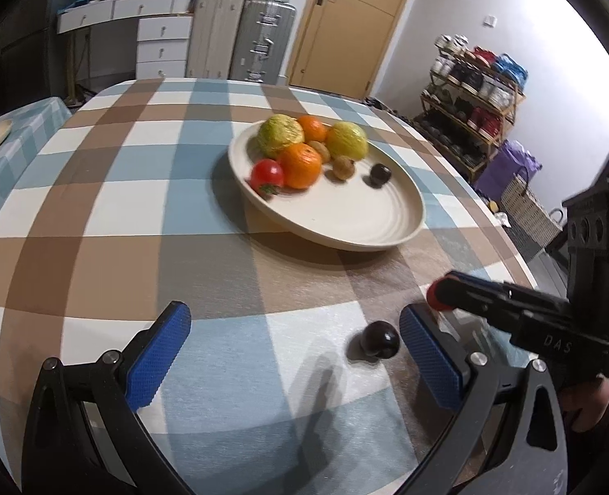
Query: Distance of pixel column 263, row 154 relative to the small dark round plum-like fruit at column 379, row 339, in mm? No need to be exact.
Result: About 226mm.
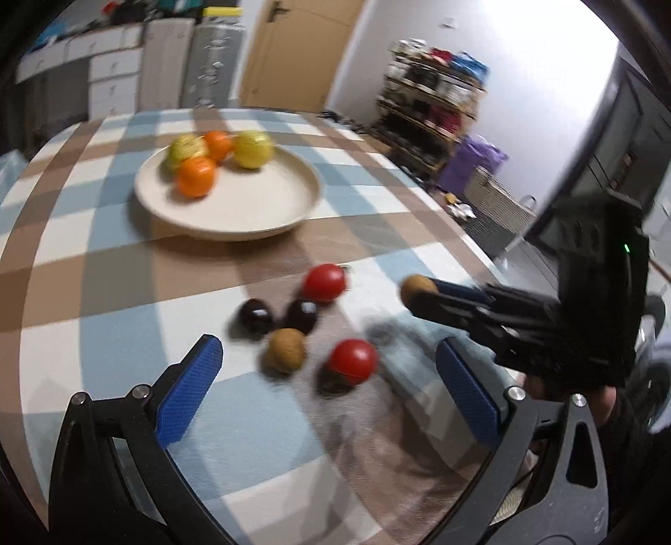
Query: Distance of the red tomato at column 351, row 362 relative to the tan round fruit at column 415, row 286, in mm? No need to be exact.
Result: About 68mm.
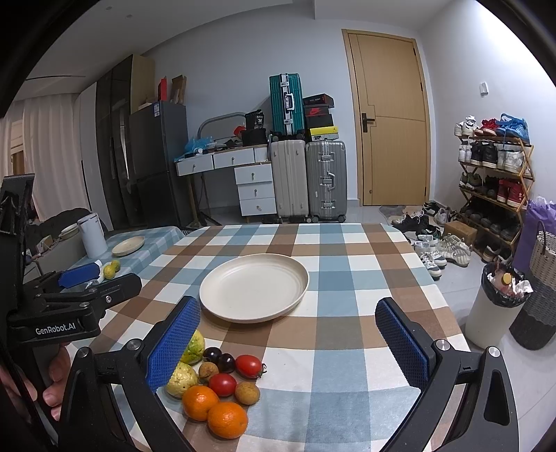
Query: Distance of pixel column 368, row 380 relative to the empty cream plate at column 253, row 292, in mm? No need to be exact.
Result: About 262mm.
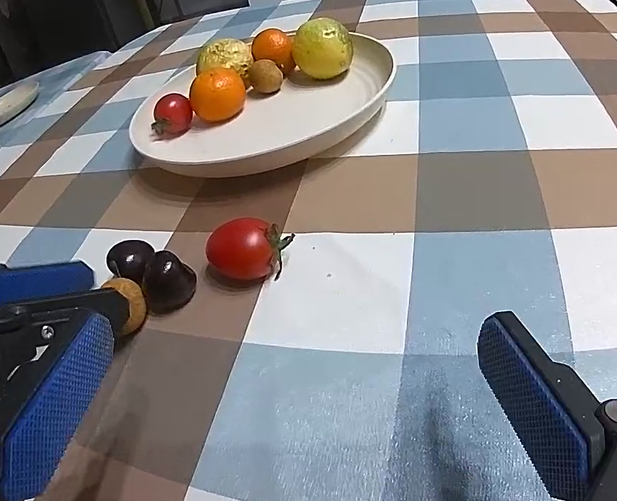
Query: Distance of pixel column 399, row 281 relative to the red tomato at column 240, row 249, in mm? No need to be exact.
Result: About 73mm.
